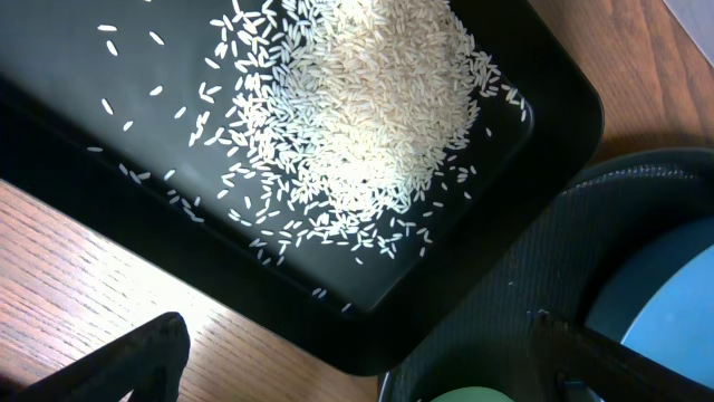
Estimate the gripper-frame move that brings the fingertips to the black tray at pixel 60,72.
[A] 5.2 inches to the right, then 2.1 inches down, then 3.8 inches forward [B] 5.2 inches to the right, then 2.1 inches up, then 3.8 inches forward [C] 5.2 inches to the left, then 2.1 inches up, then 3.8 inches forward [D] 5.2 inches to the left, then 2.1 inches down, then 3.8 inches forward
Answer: [C] 5.2 inches to the left, then 2.1 inches up, then 3.8 inches forward
